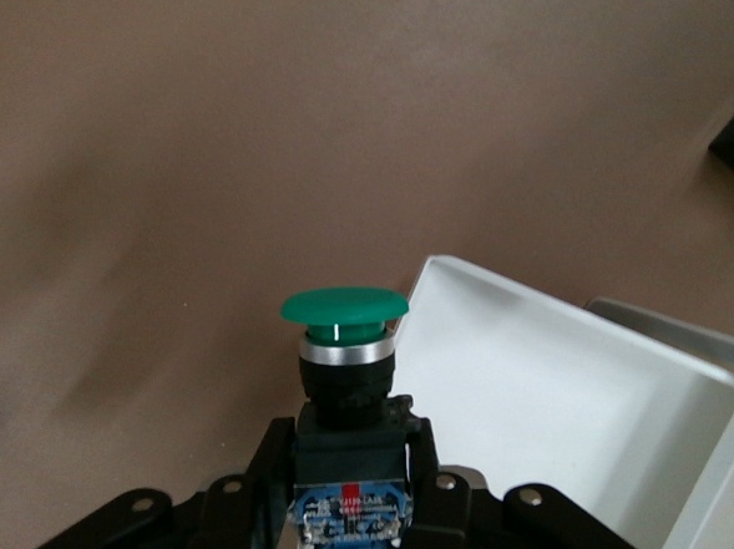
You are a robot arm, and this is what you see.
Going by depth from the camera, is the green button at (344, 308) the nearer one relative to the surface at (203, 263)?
Yes.

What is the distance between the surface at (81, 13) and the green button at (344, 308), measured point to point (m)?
0.31 metres or so.

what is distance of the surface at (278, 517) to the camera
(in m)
Estimated at 0.13 metres.

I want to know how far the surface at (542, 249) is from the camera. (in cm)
35 centimetres.

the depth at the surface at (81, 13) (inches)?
Roughly 12 inches from the viewpoint.

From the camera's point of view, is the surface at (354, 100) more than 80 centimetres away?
No.

